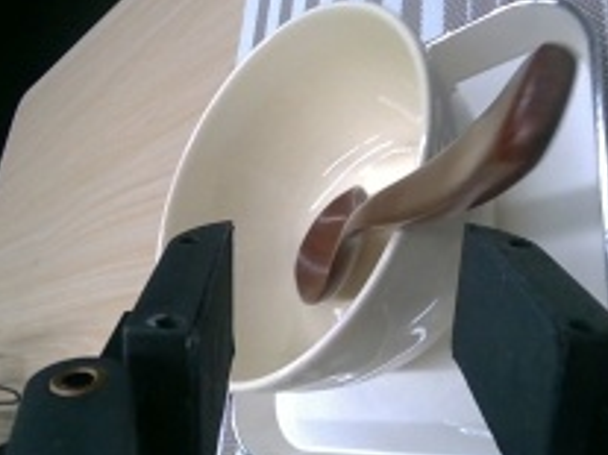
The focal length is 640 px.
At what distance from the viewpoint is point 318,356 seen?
6.11 inches

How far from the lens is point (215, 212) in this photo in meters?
0.239

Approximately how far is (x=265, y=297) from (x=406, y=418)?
0.065 meters

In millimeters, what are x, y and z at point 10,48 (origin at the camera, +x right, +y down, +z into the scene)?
(-618, -376, 1313)

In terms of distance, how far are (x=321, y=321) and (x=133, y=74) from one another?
13.91 inches

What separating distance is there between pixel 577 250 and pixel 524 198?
0.026 meters

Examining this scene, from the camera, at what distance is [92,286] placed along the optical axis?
44.0 cm

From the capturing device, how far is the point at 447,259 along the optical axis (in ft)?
0.536

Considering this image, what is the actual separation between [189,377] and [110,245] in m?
0.385

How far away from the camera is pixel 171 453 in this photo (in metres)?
0.076

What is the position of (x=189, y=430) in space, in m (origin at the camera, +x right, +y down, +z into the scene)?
(-0.014, 0.024, 0.075)

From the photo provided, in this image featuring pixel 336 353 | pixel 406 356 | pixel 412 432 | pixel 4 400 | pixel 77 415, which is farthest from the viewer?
pixel 4 400

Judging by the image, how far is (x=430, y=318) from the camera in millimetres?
174

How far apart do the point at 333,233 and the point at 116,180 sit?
28.3 cm

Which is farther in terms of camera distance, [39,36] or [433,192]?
[39,36]

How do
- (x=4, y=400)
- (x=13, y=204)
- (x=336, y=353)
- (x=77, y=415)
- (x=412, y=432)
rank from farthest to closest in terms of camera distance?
(x=13, y=204), (x=4, y=400), (x=412, y=432), (x=336, y=353), (x=77, y=415)

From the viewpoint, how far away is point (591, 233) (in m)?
0.183

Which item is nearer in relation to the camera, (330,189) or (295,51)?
(295,51)

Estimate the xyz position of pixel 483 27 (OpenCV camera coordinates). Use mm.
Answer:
(61, -68, 219)

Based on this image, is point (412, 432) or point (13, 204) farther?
point (13, 204)

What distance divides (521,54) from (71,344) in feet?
1.136

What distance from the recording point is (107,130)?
1.694 feet

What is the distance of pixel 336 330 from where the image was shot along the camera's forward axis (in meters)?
0.150
